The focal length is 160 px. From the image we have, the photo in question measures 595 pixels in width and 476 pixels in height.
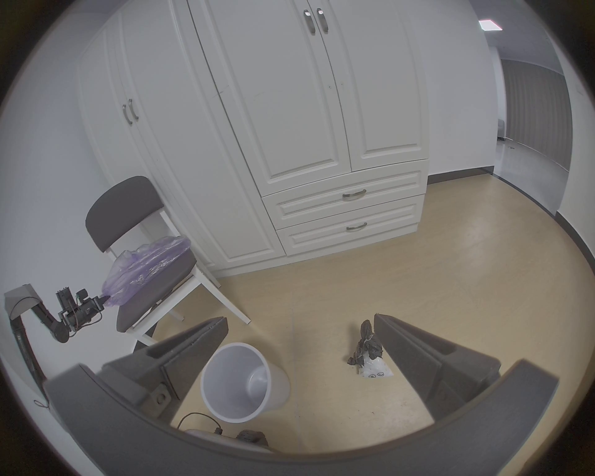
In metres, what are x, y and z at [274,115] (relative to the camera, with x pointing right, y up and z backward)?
(-0.080, 0.432, -0.477)

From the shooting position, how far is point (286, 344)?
0.589 meters

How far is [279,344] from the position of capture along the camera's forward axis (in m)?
0.598

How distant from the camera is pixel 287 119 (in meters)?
0.489

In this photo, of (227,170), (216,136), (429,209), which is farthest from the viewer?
(429,209)

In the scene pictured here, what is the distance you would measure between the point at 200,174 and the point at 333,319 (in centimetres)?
82.6

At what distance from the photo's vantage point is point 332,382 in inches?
17.15

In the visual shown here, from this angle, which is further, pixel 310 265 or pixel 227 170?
pixel 310 265

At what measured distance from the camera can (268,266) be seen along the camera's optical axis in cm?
95.8

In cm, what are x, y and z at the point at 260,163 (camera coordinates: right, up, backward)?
(-14.4, 29.0, -58.4)

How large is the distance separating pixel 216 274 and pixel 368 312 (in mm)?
915

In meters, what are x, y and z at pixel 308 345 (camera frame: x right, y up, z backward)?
(0.044, -0.423, -0.567)

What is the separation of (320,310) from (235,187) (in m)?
0.648

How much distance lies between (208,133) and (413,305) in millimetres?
1062

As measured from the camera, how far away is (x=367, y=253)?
2.775 ft

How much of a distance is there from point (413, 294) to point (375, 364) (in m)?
0.358

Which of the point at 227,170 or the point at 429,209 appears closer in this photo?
the point at 227,170

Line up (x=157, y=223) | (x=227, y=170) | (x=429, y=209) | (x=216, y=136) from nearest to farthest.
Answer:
1. (x=216, y=136)
2. (x=227, y=170)
3. (x=157, y=223)
4. (x=429, y=209)

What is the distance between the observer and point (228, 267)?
36.93 inches

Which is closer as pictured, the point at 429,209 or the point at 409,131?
the point at 409,131

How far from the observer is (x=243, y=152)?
1.806 ft

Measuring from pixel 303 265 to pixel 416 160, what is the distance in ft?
2.565

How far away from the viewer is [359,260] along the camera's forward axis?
0.826 m
